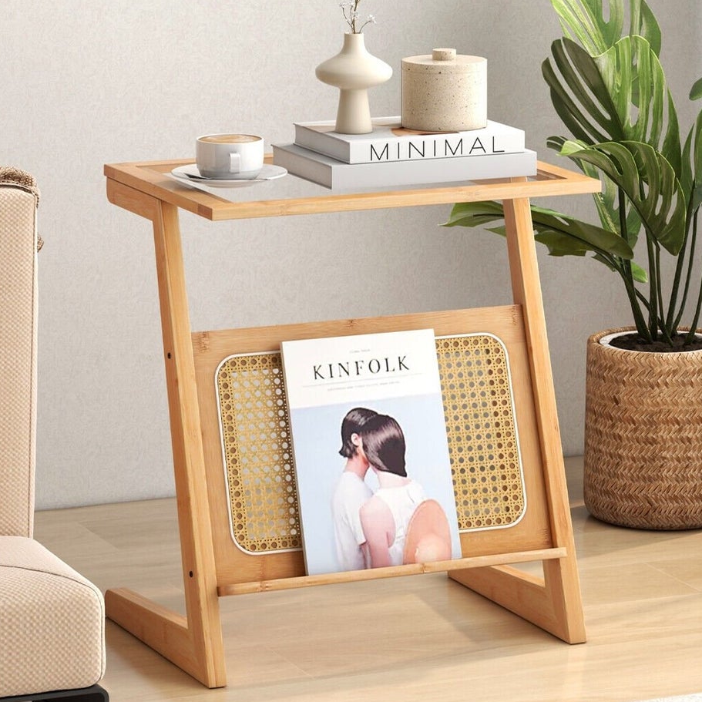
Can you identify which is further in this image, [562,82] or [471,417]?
[562,82]

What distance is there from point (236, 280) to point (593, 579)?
1.09 meters

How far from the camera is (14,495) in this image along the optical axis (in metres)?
4.54

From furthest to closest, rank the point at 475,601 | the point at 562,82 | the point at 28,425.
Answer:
the point at 562,82
the point at 475,601
the point at 28,425

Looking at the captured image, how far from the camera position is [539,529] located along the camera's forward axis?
16.5 ft

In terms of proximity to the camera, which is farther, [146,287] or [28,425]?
[146,287]

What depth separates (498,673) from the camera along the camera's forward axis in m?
4.82

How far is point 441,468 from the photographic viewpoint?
193 inches

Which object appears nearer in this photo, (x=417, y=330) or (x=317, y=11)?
(x=417, y=330)

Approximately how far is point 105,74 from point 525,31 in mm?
921

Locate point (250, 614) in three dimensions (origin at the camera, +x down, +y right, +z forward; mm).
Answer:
(418, -159, 5318)

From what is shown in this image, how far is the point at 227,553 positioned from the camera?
4773mm

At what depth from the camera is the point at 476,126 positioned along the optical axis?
15.8ft

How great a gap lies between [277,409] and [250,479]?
114 millimetres

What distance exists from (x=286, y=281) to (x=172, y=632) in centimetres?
155

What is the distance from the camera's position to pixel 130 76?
238 inches

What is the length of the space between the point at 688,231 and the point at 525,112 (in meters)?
0.41

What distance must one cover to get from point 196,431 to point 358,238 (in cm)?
173

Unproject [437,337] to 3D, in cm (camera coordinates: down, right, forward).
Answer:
(-2, 13, 500)

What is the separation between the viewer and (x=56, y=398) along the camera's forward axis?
6.18 metres

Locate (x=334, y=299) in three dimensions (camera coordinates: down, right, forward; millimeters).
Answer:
(-99, -33, 6436)

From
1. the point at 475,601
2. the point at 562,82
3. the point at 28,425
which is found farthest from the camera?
the point at 562,82

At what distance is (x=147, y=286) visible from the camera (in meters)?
6.21
